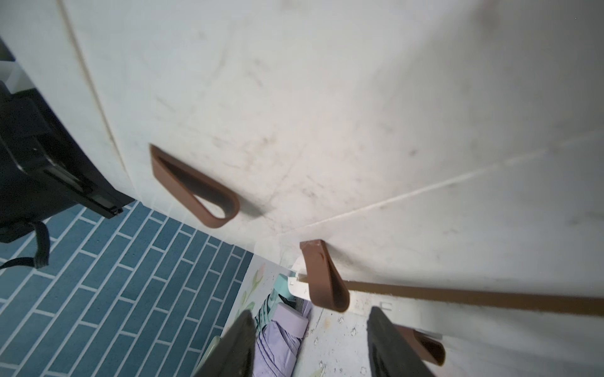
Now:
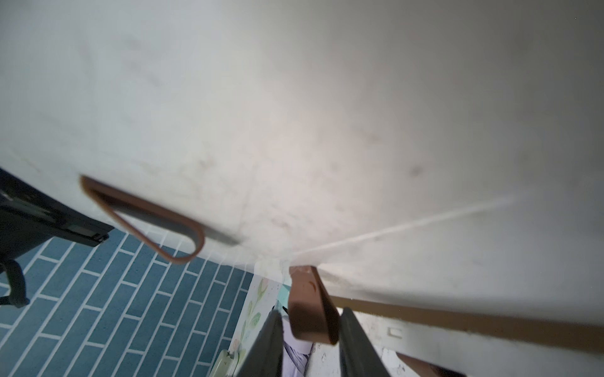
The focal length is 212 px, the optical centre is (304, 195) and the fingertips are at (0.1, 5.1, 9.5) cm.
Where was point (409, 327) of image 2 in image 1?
[398, 301]
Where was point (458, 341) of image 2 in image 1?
[440, 311]
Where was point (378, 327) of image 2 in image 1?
[371, 302]
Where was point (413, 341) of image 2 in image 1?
[401, 312]
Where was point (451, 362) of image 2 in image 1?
[433, 328]
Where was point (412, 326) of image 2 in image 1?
[401, 300]
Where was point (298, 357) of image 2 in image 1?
[292, 340]
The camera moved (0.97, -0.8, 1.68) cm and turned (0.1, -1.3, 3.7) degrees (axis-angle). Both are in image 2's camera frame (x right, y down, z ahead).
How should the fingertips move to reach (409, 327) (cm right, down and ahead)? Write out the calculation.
In image 1: (398, 301)
Lens distortion: small
With the camera's turn undone = (398, 301) rotated by (-0.1, 1.3, -3.7) degrees = (411, 296)
Disparity in y = 296 − 327 = -31 px
Pixels from centre = 296 − 195 = 101 px
Depth = (focal length × move down − pixels from centre × move ahead) ÷ disparity = (212 × (-0.8) − 101 × 1.68) ÷ (-31) = (-169.6 − 169.68) ÷ (-31) = -339.28 ÷ (-31) = 10.9 cm
Right of the camera ≈ 5.4 cm
Down from the camera ≈ 6.3 cm
Offset = (right, down, depth) − fingertips = (5.4, 6.3, 10.9) − (0.1, 5.1, 9.5) = (5.3, 1.2, 1.4) cm
Would closing now pinch that exact spot? no
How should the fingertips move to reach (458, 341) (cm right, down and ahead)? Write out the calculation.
In image 1: (440, 311)
Lens distortion: small
With the camera's turn undone = (440, 311) rotated by (-0.1, 1.3, -3.7) degrees = (454, 304)
Disparity in y = 304 − 341 = -37 px
Pixels from centre = 304 − 195 = 109 px
Depth = (focal length × move down − pixels from centre × move ahead) ÷ disparity = (212 × (-0.8) − 109 × 1.68) ÷ (-37) = (-169.6 − 183.12) ÷ (-37) = -352.72 ÷ (-37) = 9.5 cm
Right of the camera ≈ 6.9 cm
Down from the camera ≈ 6.1 cm
Offset = (right, down, depth) − fingertips = (6.9, 6.1, 9.5) − (0.1, 5.1, 9.5) = (6.8, 1.0, 0.0) cm
Would closing now pinch that exact spot? no
